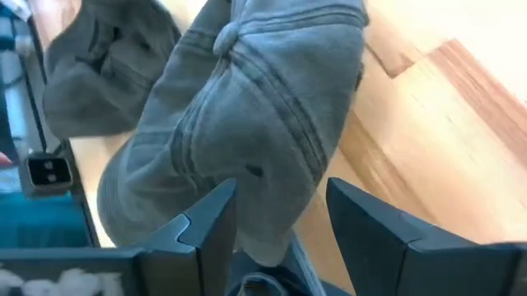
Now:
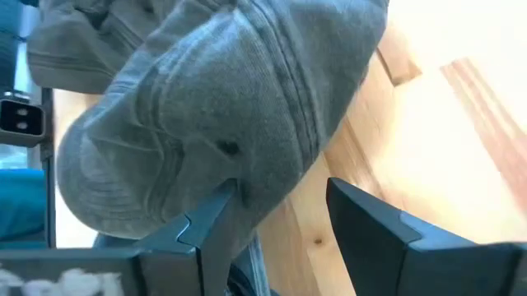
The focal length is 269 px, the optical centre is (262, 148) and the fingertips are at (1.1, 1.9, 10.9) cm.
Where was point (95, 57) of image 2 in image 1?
[107, 103]
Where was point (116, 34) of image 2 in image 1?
[120, 75]
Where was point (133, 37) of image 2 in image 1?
[138, 76]
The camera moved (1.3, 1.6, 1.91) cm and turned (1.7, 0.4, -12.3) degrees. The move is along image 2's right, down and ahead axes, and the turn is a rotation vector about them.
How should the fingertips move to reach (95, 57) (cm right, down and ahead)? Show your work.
Match in image 1: (107, 103)
Lens distortion: small
Without the rotation = (107, 103) rotated by (-1.7, -0.4, 12.3) degrees = (118, 79)
Shift in x = 118 − 95 = 23 px
Pixels from centre = 118 − 262 = -144 px
Depth = (focal length × move right − pixels from centre × move ahead) / shift = (269 × 1.3 − (-144) × 1.91) / 23 = (349.7 − (-275.04)) / 23 = 624.74 / 23 = 27.2 cm
Right of the camera ≈ -17.2 cm
Down from the camera ≈ -9.4 cm
Offset = (right, down, depth) − fingertips = (-17.2, -9.4, 27.2) − (1.1, 1.9, 10.9) = (-18.3, -11.3, 16.3) cm
Is that point where the fingertips would close? no
